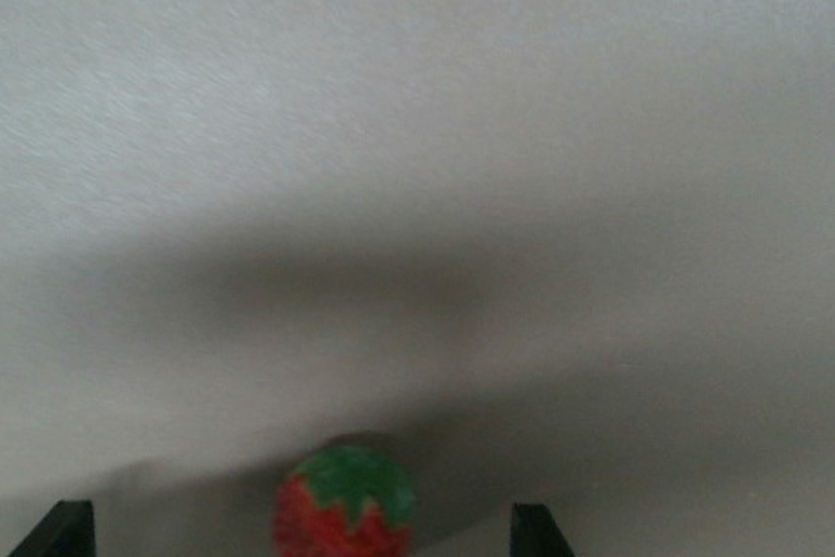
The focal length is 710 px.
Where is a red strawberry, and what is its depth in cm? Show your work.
Position in the image: (345, 507)
Opposite edges: (276, 513), (408, 529)
Size in pixels = √((408 - 276)² + (529 - 513)²) = 133 px
Actual size ≈ 2.8 cm
Depth = focal length × actual size / size in pixels = 710 × 2.8 / 133 = 14.9 cm
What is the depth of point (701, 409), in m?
0.177
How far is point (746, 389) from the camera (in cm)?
17.8
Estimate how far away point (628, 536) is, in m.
0.179
